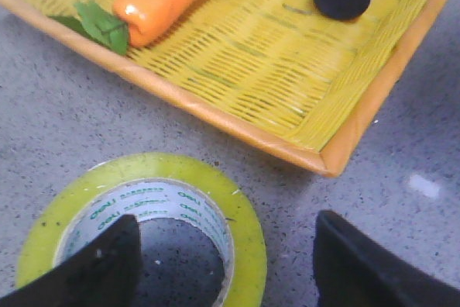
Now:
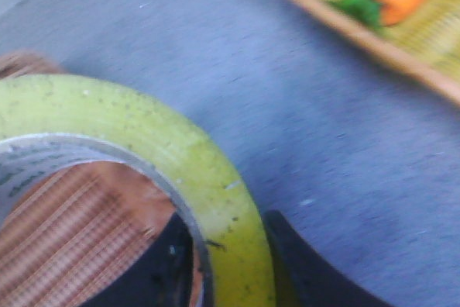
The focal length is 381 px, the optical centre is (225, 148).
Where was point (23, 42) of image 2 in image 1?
out of view
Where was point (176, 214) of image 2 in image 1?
on the gripper
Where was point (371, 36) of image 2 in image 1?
[80, 37]
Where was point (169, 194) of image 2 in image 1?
moved
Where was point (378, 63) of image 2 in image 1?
[136, 84]
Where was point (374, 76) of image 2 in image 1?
[131, 96]
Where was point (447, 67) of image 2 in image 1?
[200, 81]
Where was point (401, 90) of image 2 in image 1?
[158, 107]
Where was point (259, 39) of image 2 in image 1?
[6, 68]
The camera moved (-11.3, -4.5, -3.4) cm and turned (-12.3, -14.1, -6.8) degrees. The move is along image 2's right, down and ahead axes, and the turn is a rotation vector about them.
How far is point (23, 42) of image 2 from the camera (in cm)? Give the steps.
Match in image 1: out of view, so can't triangulate
Depth ≈ 38.2 cm
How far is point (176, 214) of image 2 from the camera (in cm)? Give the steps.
Match in image 1: it moves with the camera, so can't triangulate
Depth ≈ 10.7 cm
